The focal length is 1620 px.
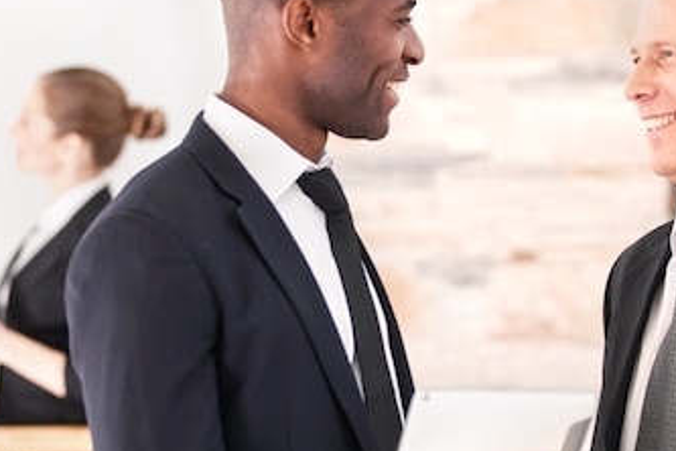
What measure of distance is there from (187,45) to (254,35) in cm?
285

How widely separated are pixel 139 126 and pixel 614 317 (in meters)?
2.48

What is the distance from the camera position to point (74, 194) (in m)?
4.65

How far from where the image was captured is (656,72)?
230cm

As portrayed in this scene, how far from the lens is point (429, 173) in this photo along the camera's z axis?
4.62 m

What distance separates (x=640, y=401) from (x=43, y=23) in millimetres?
2867

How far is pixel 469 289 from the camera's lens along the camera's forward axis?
4628 mm

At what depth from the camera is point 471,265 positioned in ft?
15.2

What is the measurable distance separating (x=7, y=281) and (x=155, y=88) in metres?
0.70

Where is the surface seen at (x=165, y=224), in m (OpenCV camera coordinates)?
(-0.18, 0.00, 1.73)

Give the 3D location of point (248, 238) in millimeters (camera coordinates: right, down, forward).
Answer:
(-99, 15, 1800)

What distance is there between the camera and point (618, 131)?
4660mm

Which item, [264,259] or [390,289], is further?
[390,289]

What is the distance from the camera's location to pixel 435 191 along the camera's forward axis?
463cm

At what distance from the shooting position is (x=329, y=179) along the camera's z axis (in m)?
1.96

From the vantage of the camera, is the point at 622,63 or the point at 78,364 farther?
the point at 622,63

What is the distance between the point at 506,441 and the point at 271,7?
0.57 m

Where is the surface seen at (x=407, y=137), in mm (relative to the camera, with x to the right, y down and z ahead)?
(195, -250, 4624)

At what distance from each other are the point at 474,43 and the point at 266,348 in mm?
3010

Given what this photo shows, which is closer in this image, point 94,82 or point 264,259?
point 264,259

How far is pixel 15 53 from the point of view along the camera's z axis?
185 inches
